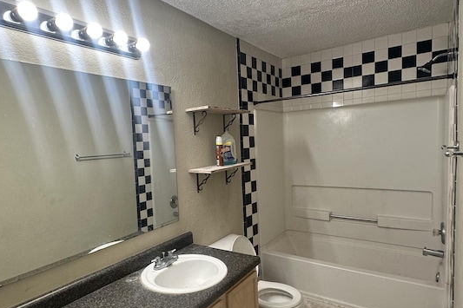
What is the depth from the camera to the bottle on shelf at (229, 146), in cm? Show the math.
Edges: (227, 132), (230, 165)
Actual span across the view ≈ 23.0 cm
Apparent span = sqrt((230 - 227)^2 + (165 - 132)^2) = 33 px
Focal length ≈ 300 px
Distance = focal length * actual span / apparent span = 300 * 23.0 / 33 = 209.1 cm
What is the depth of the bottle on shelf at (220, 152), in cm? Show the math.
Edges: (218, 135), (220, 166)
Actual span across the view ≈ 20.8 cm
Apparent span = sqrt((220 - 218)^2 + (166 - 135)^2) = 31 px
Distance = focal length * actual span / apparent span = 300 * 20.8 / 31 = 201.3 cm
